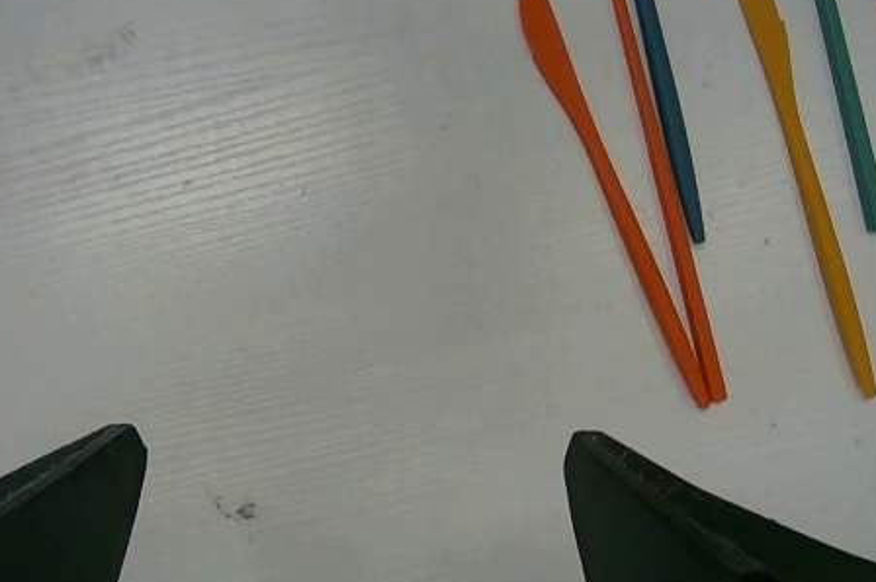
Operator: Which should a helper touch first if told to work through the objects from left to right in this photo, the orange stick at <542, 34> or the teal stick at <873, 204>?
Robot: the orange stick
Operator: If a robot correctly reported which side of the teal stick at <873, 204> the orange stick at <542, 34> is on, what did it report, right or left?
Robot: left
